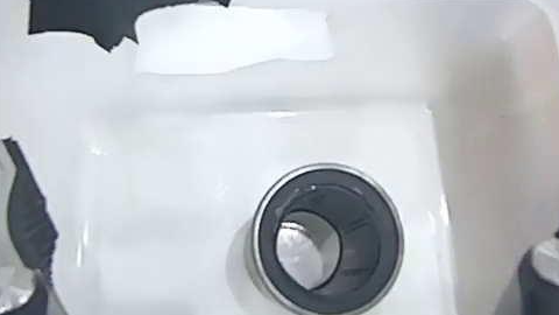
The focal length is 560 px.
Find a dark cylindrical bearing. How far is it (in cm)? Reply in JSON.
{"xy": [324, 245], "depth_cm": 24.6}
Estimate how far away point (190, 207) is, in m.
0.248
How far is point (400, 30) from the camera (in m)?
0.207
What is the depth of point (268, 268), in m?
0.178
